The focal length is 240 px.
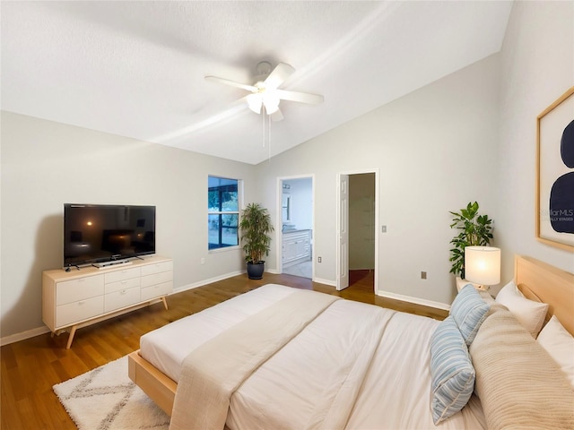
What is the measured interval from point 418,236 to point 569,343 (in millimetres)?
2709

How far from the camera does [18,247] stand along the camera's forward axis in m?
2.59

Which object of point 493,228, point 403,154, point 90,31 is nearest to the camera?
point 90,31

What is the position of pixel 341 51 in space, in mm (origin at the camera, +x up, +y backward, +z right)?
(1729, -2586, 573)

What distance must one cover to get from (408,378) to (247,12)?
9.15 ft

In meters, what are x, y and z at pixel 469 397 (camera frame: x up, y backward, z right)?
(-0.78, -1.05, 0.78)

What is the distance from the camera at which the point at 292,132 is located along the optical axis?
431cm

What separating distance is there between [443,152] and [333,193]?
5.77 feet

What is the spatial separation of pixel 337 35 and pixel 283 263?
4594 millimetres

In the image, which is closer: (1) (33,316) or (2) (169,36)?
(2) (169,36)

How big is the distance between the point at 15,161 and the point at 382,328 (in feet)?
12.7

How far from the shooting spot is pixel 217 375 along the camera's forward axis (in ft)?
4.22

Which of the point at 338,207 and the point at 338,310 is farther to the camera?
the point at 338,207

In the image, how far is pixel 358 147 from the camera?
4.13 metres

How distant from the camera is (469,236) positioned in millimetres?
3080

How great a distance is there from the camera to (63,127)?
2.87 m

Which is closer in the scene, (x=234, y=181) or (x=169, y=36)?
(x=169, y=36)

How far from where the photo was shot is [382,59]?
2799 millimetres

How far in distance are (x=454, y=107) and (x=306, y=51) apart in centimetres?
226

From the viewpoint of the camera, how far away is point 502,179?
2.77 meters

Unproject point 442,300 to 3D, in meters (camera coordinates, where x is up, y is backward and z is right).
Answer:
(-1.23, -3.50, 2.23)

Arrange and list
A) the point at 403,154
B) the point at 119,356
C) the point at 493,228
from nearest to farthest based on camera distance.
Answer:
the point at 119,356
the point at 493,228
the point at 403,154

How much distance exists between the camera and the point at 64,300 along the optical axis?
97.6 inches
